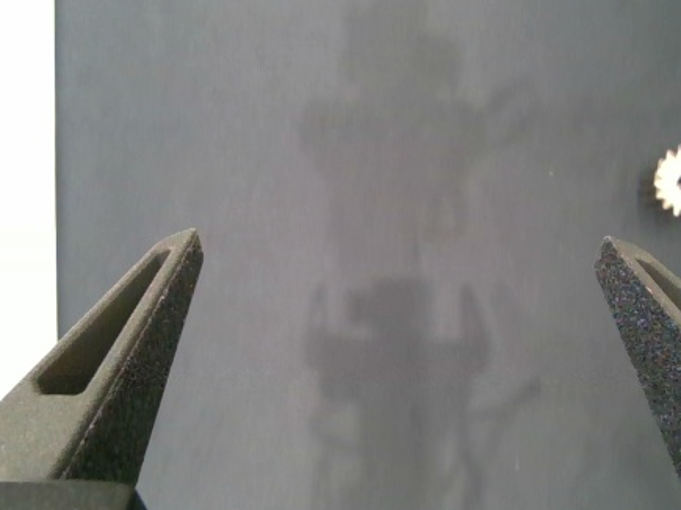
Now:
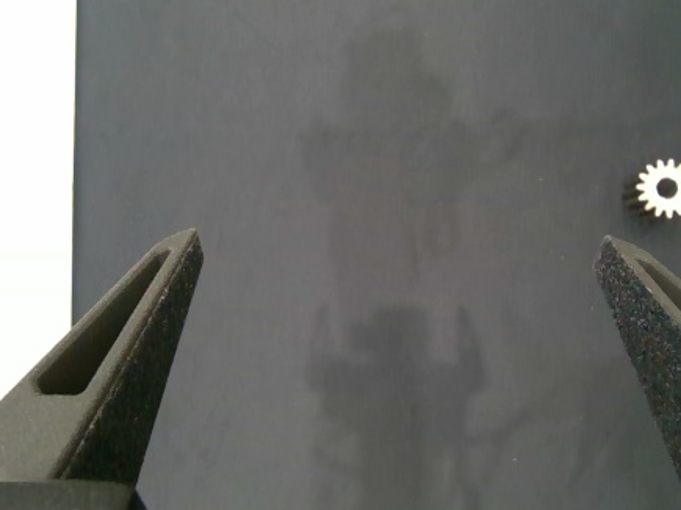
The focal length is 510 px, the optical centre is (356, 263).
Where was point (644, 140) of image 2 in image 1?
[663, 129]
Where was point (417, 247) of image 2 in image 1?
[419, 240]
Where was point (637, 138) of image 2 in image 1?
[657, 127]
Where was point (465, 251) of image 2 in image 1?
[470, 244]
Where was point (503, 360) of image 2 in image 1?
[506, 359]
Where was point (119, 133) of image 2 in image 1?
[104, 112]
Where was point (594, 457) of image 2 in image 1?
[596, 459]
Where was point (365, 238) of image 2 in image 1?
[364, 229]
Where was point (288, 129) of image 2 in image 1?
[284, 110]
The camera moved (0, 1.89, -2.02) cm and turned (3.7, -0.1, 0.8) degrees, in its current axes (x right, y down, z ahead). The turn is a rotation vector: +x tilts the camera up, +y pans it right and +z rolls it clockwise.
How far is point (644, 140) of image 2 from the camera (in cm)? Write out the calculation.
In image 1: (663, 129)
Lens distortion: small
Without the rotation = (663, 129) rotated by (-3.7, 0.1, -0.8) degrees = (658, 159)
Disparity in y = 159 - 140 = 19 px
Pixels from centre = 159 - 263 = -104 px
Depth = (focal length · move down - pixels from centre · move ahead) / disparity = (510 · 1.89 - (-104) · (-2.02)) / 19 = (963.9 - 210.08) / 19 = 753.82 / 19 = 39.7 cm
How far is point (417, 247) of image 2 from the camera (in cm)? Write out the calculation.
In image 1: (419, 240)
Lens distortion: small
Without the rotation = (419, 240) rotated by (-3.7, 0.1, -0.8) degrees = (420, 272)
Disparity in y = 272 - 247 = 25 px
Pixels from centre = 272 - 263 = 9 px
Depth = (focal length · move down - pixels from centre · move ahead) / disparity = (510 · 1.89 - 9 · (-2.02)) / 25 = (963.9 - (-18.18)) / 25 = 982.08 / 25 = 39.3 cm
